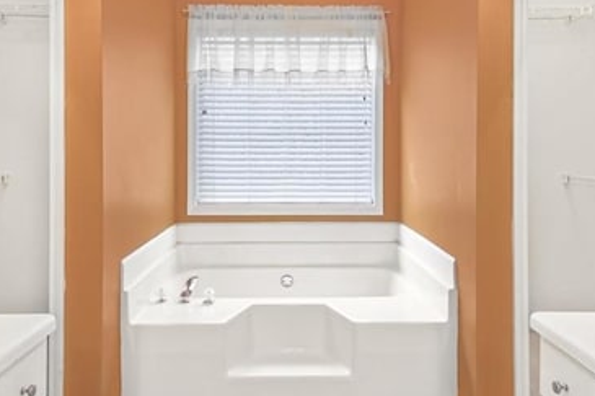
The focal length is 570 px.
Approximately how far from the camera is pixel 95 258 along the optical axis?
232 centimetres

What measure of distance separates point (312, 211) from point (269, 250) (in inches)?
14.8

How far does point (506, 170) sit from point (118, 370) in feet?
6.25

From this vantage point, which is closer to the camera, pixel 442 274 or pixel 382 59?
pixel 442 274

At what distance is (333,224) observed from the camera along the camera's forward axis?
3757 millimetres

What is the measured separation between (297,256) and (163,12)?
1.74 m

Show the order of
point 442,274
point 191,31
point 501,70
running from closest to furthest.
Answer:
point 501,70 < point 442,274 < point 191,31

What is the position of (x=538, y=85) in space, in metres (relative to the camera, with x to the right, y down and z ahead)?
(1.40, -0.66, 3.28)

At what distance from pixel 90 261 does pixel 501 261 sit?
1.67 m

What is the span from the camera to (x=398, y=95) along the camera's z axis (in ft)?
12.0

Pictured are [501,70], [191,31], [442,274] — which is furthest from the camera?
[191,31]

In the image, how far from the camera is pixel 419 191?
3.25 m

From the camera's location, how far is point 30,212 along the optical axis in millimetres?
3065

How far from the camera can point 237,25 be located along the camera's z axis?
3.56 metres

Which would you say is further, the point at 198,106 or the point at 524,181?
the point at 198,106

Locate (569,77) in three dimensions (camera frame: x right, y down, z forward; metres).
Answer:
(1.58, -0.70, 3.28)

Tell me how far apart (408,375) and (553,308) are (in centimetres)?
126

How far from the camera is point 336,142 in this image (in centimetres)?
376

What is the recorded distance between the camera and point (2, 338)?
132cm

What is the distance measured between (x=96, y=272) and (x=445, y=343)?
158 centimetres

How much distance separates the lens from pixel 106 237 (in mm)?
2361

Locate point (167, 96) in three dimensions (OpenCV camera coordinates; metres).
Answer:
(-0.79, -0.62, 3.42)

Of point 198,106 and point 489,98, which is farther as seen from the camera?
point 198,106
